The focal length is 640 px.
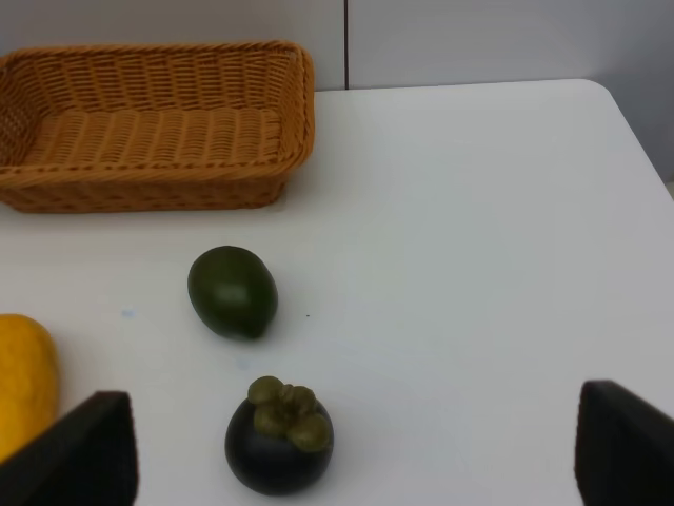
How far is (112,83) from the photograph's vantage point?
0.625 metres

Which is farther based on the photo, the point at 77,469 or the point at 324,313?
the point at 324,313

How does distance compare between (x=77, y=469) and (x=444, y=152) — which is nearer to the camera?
(x=77, y=469)

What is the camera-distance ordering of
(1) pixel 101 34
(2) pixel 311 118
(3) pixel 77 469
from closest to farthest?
(3) pixel 77 469 < (2) pixel 311 118 < (1) pixel 101 34

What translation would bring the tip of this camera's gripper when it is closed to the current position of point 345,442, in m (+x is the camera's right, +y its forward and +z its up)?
(0.001, 0.288, -0.088)

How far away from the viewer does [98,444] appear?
11.4cm

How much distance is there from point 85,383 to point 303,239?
0.196m

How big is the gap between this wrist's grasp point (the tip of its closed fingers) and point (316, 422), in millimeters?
244

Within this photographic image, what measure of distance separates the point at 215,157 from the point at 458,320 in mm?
275

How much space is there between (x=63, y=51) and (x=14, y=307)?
26.2 cm

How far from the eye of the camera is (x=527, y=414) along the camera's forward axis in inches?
16.69

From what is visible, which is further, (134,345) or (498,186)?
(498,186)

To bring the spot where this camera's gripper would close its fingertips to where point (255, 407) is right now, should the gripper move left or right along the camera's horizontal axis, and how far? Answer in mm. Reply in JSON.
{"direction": "left", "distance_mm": 50}

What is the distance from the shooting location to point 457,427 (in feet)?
1.369

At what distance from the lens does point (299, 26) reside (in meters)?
0.628

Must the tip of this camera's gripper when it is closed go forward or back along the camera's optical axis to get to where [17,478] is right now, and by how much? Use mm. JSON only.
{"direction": "back", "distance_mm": 28}

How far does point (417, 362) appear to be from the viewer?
1.473ft

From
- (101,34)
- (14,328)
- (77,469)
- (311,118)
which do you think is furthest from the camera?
(101,34)

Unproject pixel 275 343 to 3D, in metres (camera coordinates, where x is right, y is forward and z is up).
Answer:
(-0.046, 0.458, -0.062)

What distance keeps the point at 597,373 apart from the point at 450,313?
0.108 metres

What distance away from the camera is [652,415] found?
0.109 metres

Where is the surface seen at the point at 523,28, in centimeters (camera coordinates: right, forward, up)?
(18.2, 64.1, 22.5)

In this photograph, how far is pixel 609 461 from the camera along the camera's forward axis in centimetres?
11.3

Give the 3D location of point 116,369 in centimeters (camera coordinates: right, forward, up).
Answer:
(-15.3, 44.3, -7.7)

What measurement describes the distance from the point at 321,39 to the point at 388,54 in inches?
2.72

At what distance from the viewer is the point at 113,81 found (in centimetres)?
62.4

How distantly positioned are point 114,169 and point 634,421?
17.69 inches
